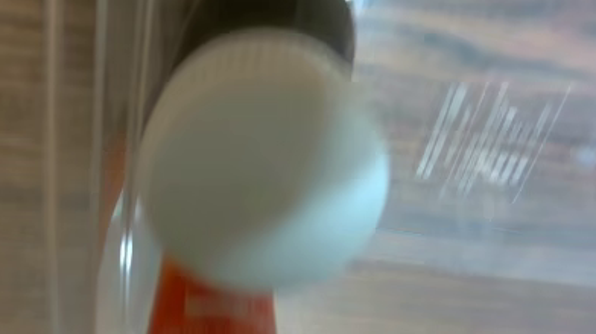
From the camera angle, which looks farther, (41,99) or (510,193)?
(510,193)

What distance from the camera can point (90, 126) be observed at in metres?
0.164

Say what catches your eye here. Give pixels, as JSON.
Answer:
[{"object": "white cap", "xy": [253, 196]}]

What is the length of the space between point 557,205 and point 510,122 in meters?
0.043

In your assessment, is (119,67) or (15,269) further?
(15,269)

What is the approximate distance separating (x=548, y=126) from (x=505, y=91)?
0.87 inches

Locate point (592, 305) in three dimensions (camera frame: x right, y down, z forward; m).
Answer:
(0.126, 0.061, 0.226)

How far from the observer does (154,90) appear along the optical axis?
16.3 centimetres

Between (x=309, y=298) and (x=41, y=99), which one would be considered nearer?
(x=41, y=99)

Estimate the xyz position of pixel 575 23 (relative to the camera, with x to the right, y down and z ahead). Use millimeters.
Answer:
(87, -45, 173)

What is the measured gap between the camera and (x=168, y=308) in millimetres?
86

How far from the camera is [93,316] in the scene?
196mm

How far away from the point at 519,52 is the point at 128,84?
0.128m

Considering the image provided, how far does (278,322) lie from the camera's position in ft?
0.687

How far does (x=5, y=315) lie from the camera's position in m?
0.191

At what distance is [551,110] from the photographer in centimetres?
18.4

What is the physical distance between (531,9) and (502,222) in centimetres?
7.8

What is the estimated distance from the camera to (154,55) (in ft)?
0.519
